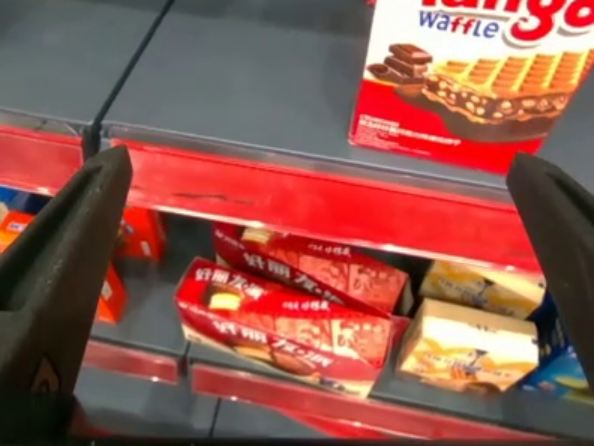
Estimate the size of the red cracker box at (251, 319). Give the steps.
Real span ≈ 24.5 cm
Endpoints: (177, 295), (384, 362)
Apparent span = √((384 - 177)² + (362 - 295)²) = 218 px
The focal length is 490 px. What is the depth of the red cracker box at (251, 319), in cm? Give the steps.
Distance from the camera = focal length · real span / apparent span = 490 · 24.5 / 218 = 55.1 cm
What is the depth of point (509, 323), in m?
0.536
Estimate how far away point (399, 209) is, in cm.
28.4
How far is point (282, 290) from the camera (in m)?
0.579
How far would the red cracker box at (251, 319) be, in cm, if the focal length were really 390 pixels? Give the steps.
Distance from the camera = focal length · real span / apparent span = 390 · 24.5 / 218 = 43.8 cm
